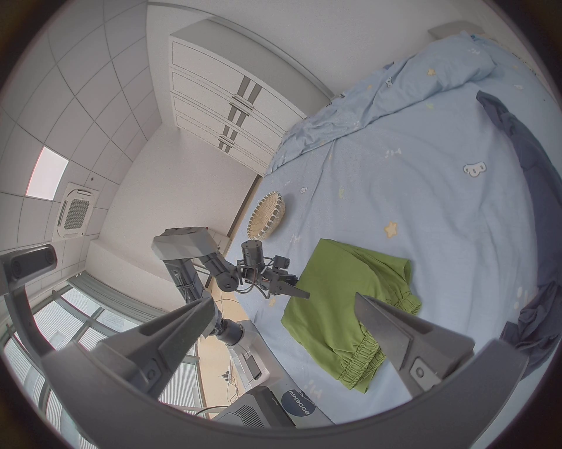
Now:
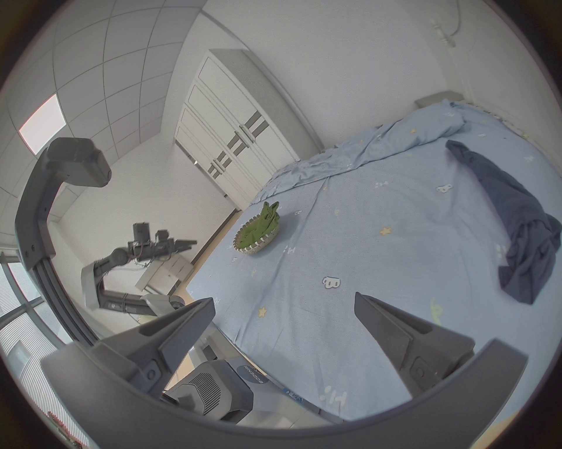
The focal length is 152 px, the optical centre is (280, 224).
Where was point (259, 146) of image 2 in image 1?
[259, 111]
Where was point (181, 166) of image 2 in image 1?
[194, 148]
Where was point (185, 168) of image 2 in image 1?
[197, 149]
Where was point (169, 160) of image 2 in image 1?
[180, 147]
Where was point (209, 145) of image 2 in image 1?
[210, 123]
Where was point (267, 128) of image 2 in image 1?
[262, 90]
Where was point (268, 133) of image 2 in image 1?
[265, 96]
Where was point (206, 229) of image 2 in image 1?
[235, 199]
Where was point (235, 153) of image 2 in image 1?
[238, 124]
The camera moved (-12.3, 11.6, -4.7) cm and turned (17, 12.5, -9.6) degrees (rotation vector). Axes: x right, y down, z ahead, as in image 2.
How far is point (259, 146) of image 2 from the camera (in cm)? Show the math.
Match in image 1: (259, 111)
Lens distortion: too large to triangulate
Estimated depth ≈ 154.5 cm
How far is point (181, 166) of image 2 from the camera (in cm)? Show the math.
Match in image 1: (194, 148)
Lens distortion: too large to triangulate
Estimated depth ≈ 308.5 cm
